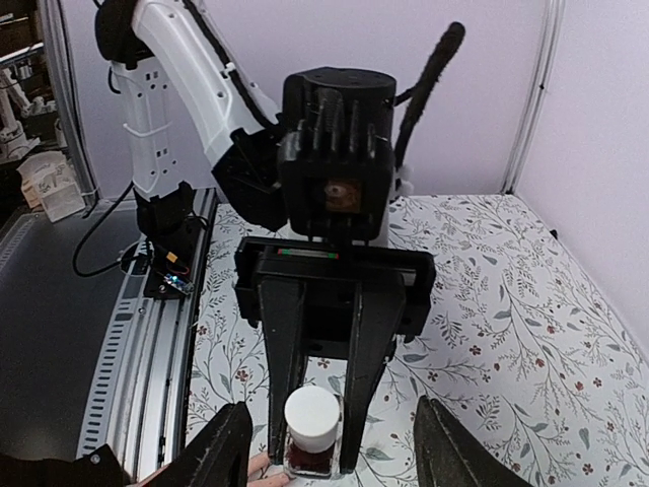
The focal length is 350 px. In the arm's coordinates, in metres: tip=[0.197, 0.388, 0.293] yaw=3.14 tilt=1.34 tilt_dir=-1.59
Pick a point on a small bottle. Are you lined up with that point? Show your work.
Small bottle: at (311, 410)
Where the gripper would land, going straight down: (330, 417)
Gap right in the image ≈ -0.005 m
Gap up in the image ≈ -0.001 m
Image right, in the arm's axes = (cos(yaw), sin(yaw)) = (cos(3.14), sin(3.14)) = (-1.000, 0.002)
Image up, in the arm's axes = (-sin(yaw), cos(yaw)) = (-0.002, -1.000)
Move = gap right * image right + gap up * image up = -0.005 * (-1.000, 0.002) + (-0.001) * (-0.002, -1.000) = (0.005, 0.001) m
Goal = tip + move = (0.197, 0.388) + (0.005, 0.001) = (0.202, 0.389) m
Length of the move = sqrt(0.005^2 + 0.001^2) = 0.005 m
Lined up (within 0.02 m)? 0.005 < 0.02, so yes
